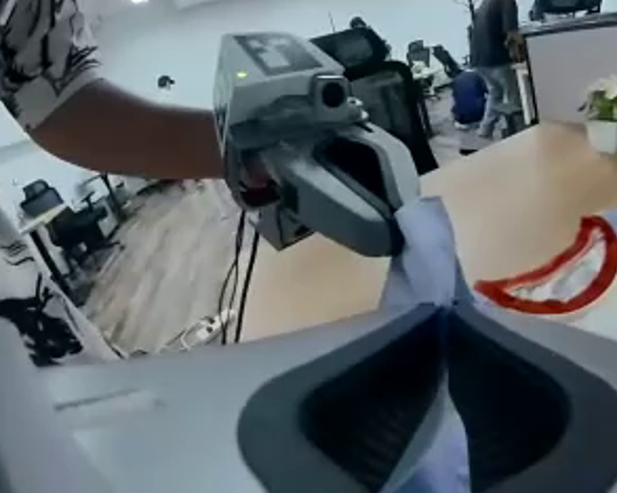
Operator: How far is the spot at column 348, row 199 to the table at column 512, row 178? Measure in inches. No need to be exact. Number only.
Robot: 18
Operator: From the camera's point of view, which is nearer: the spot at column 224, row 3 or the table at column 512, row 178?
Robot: table at column 512, row 178
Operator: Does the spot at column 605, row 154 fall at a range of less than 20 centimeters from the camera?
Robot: Nope
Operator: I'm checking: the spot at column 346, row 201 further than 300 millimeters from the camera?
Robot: Nope
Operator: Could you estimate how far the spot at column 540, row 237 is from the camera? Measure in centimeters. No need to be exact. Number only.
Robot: 33
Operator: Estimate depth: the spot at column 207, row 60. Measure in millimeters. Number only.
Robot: 4822
